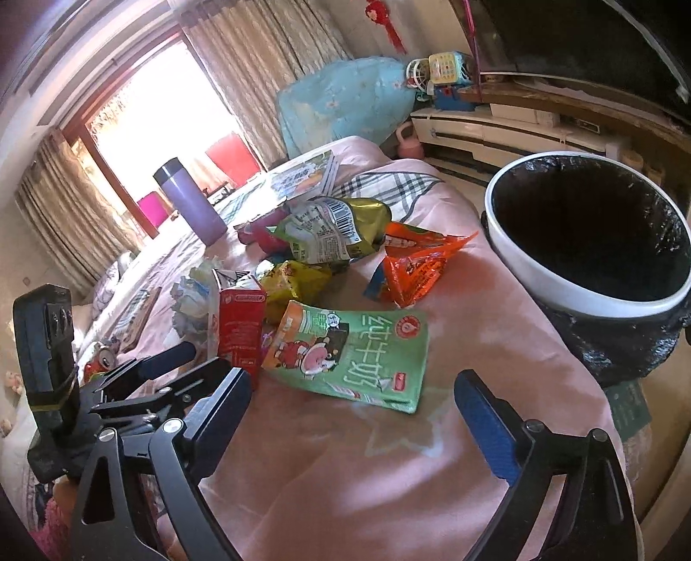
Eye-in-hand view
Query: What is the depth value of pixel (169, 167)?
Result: Depth: 373 millimetres.
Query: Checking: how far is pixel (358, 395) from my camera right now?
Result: Roughly 128 millimetres.
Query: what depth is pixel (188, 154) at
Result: Close to 2568 millimetres.
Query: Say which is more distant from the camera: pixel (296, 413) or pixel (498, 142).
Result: I'd go with pixel (498, 142).
